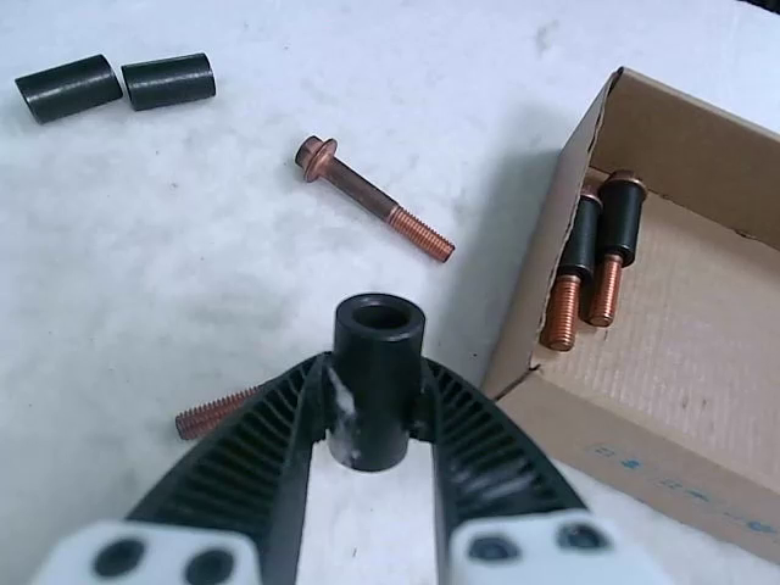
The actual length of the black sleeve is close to 4.2 centimetres.
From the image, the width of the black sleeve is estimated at 2.1 centimetres.
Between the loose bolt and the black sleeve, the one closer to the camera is the black sleeve.
